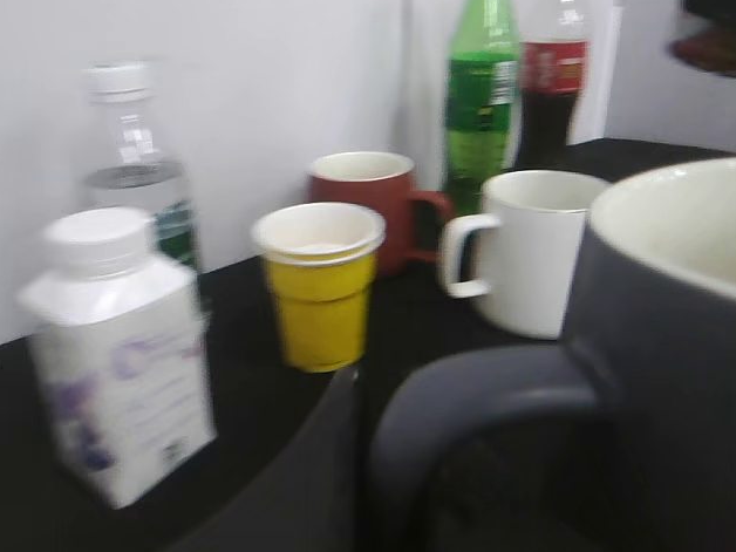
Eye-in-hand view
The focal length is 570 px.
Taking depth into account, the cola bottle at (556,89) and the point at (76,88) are 15.7 inches apart.
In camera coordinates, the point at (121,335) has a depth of 9.1 inches.
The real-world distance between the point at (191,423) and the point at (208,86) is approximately 10.0 inches.
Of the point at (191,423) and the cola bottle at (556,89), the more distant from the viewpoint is the cola bottle at (556,89).
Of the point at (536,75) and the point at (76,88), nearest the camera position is the point at (76,88).
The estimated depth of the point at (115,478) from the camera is 9.8 inches.
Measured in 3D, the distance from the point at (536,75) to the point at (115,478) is 18.6 inches.
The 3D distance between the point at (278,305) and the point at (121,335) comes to 4.2 inches.
